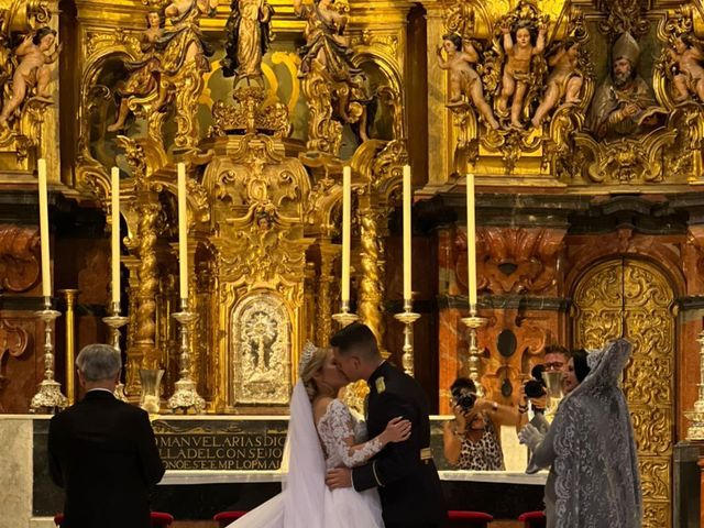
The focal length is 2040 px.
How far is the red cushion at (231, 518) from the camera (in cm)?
1134.4
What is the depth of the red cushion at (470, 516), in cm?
1121.1
